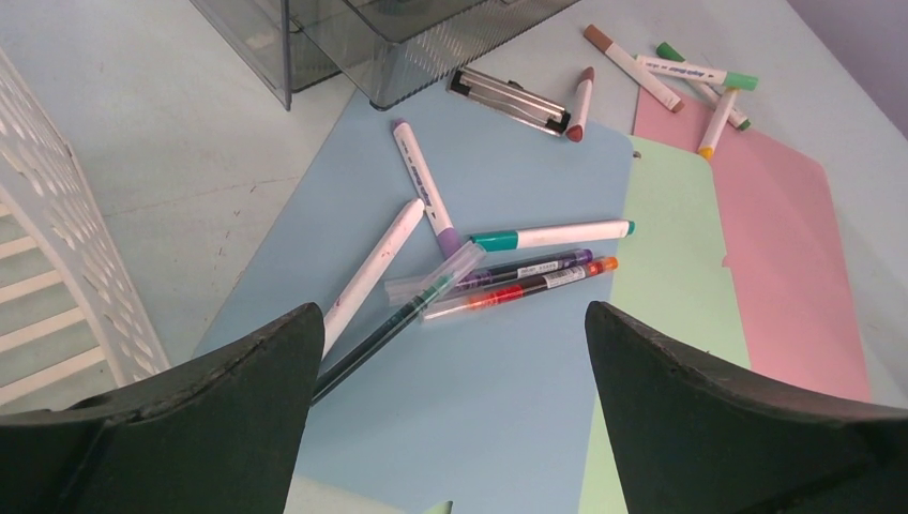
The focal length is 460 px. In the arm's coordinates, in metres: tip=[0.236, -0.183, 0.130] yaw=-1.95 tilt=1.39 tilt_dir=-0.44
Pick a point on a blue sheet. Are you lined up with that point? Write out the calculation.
Blue sheet: pixel (455, 420)
Where the gripper would land if lowered straight down: (391, 391)
Error right in the image ≈ 0.037 m
Error up in the image ≈ -0.013 m
Image right, in the arm's axes = (cos(yaw), sin(yaw)) = (cos(-1.95), sin(-1.95)) = (-0.370, -0.929)
Image up, in the arm's axes = (-sin(yaw), cos(yaw)) = (0.929, -0.370)
Move = error right · image right + error up · image up = 0.037 · (-0.370, -0.929) + (-0.013) · (0.929, -0.370) = (-0.026, -0.030) m
New position = tip + move = (0.236, -0.183) + (-0.026, -0.030) = (0.210, -0.213) m
Distance to move = √((-0.026)² + (-0.030)²) = 0.040 m
Lined up (within 0.02 m)? 0.040 ≥ 0.02, so no
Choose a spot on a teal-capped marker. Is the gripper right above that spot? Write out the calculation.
Teal-capped marker: pixel (509, 240)
Where the gripper would land if lowered straight down: (391, 391)
Error right in the image ≈ 0.069 m
Error up in the image ≈ 0.097 m
Image right, in the arm's axes = (cos(yaw), sin(yaw)) = (cos(-1.95), sin(-1.95)) = (-0.370, -0.929)
Image up, in the arm's axes = (-sin(yaw), cos(yaw)) = (0.929, -0.370)
Move = error right · image right + error up · image up = 0.069 · (-0.370, -0.929) + 0.097 · (0.929, -0.370) = (0.065, -0.100) m
New position = tip + move = (0.236, -0.183) + (0.065, -0.100) = (0.301, -0.283) m
Distance to move = √(0.065² + (-0.100)²) = 0.119 m
Lined up (within 0.02 m)? 0.119 ≥ 0.02, so no
